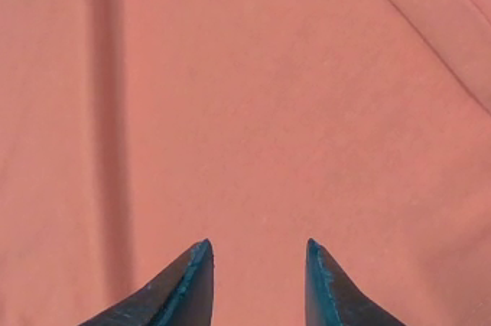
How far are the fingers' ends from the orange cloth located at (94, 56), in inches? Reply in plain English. 7.0 inches from the fingertips.
